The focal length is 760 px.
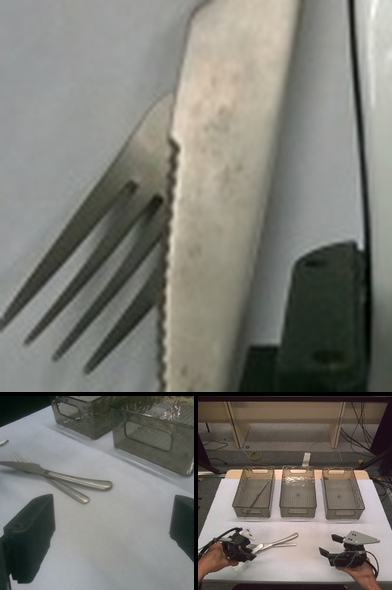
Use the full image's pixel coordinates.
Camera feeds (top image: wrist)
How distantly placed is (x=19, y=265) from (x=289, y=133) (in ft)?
0.194

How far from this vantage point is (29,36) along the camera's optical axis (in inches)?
6.45

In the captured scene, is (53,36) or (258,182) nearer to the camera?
(258,182)

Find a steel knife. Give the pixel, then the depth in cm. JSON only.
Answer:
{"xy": [220, 168], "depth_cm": 14.0}

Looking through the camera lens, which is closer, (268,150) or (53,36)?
(268,150)

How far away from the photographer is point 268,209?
6.02 inches

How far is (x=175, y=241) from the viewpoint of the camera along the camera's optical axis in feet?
0.455

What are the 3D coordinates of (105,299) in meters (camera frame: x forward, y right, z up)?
(0.152, -0.017, -0.020)

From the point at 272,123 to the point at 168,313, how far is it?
0.131ft

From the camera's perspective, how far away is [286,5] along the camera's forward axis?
14.7 centimetres

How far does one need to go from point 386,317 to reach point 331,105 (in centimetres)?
7.7

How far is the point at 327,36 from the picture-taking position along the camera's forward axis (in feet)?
0.516

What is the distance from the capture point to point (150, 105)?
159mm

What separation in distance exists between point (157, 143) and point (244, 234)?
0.096 feet

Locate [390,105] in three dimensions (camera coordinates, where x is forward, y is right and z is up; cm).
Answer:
(8.9, 2.3, 1.1)

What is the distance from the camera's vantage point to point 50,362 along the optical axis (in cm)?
15.2

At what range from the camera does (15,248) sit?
157mm
